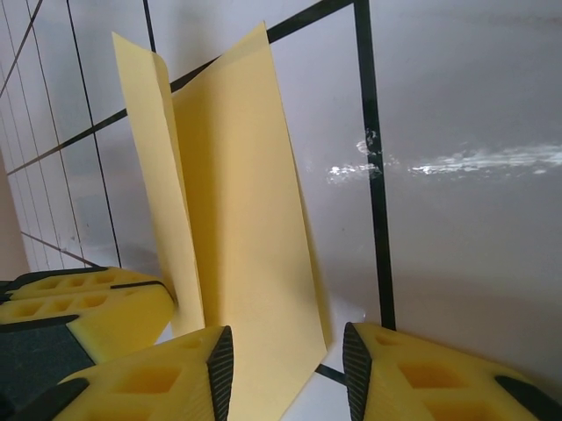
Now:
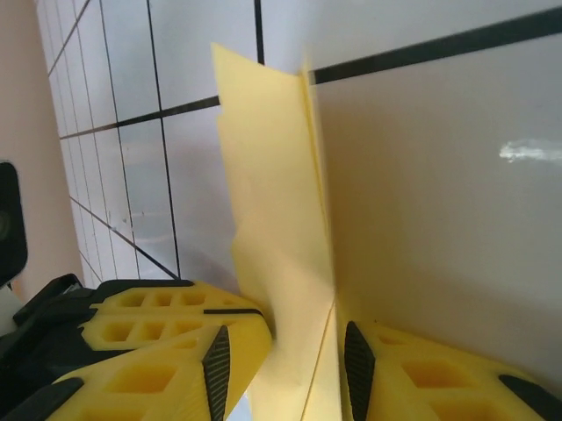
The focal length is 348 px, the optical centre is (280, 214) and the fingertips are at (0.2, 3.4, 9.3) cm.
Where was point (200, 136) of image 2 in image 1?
[126, 141]
